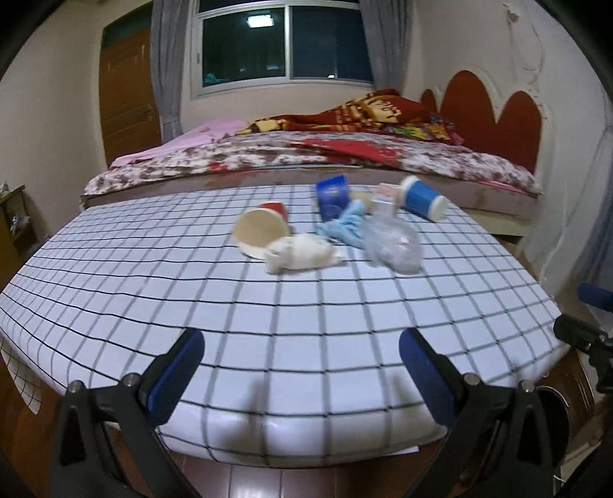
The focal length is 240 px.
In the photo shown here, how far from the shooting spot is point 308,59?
146.5 cm

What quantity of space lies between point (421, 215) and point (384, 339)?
0.31 metres

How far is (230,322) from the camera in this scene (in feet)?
0.71

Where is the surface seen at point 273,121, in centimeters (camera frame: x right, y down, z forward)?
(-15.3, -83.3, 121.3)

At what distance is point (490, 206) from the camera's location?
63.7 cm

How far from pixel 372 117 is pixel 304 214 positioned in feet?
4.03

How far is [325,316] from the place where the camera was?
220 mm

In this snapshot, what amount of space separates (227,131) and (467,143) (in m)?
1.50

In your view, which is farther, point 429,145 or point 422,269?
point 429,145

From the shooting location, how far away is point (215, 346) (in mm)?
190

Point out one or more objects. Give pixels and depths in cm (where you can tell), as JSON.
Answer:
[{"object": "blue tub", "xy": [332, 195], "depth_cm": 33.0}, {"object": "clear plastic bag", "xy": [391, 245]}, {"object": "red paper cup", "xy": [263, 226], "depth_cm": 28.4}, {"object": "blue cloth", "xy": [347, 226], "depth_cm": 31.8}, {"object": "crumpled white tissue", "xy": [301, 253], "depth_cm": 26.2}, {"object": "table", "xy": [307, 326], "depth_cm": 21.1}]

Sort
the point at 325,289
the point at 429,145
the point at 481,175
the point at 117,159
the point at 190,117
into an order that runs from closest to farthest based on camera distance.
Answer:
the point at 325,289
the point at 481,175
the point at 117,159
the point at 429,145
the point at 190,117

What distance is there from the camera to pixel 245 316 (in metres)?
0.22

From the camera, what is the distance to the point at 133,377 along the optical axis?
0.204 feet

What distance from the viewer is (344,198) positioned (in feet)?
1.06

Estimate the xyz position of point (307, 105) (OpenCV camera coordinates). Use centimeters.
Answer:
(6.8, -132.2, 166.9)

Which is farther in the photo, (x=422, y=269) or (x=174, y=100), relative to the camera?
(x=174, y=100)

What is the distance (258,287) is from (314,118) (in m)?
1.50
